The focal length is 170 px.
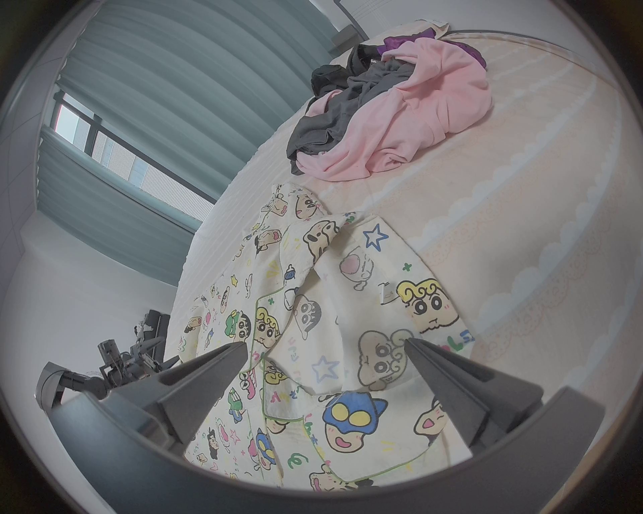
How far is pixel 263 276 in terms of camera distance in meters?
0.235

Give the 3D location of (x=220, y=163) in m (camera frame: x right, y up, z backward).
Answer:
(-0.839, 0.781, -1.230)

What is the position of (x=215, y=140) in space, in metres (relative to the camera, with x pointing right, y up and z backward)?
(-0.827, 0.917, -1.079)

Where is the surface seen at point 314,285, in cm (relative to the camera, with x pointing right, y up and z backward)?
(-0.7, -3.1, -18.5)

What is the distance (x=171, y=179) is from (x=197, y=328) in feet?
5.338

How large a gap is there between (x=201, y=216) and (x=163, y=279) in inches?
48.13

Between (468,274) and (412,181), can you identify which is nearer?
(468,274)

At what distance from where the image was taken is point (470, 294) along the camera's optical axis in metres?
0.094

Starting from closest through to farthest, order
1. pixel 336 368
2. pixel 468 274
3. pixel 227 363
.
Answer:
pixel 227 363 < pixel 468 274 < pixel 336 368

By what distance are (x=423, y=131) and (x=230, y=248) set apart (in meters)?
0.471

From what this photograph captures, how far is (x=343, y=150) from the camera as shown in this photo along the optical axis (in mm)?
215

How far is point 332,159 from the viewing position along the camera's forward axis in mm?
231

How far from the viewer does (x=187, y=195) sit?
1365mm

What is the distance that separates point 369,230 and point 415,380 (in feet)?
0.435

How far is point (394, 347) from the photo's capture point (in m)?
0.111

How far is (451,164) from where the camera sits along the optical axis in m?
0.138

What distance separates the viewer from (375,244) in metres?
0.159

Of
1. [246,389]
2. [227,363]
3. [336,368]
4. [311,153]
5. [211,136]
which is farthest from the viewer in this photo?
[211,136]

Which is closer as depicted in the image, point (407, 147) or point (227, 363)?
point (227, 363)

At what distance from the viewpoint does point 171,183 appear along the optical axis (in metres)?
1.235

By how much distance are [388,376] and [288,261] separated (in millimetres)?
153

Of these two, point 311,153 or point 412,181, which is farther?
point 311,153

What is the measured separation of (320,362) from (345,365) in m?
0.035
